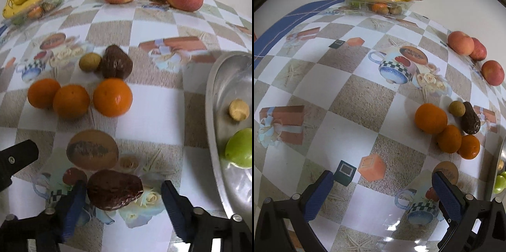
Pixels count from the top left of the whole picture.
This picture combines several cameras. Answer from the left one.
<question>What is the longest measurement of the dark brown avocado at (x=114, y=190)?</question>
<answer>4.4 centimetres.</answer>
<question>how far the small tan fruit at (x=239, y=109) from the small brown fruit at (x=89, y=61)</question>
<answer>16.6 centimetres.</answer>
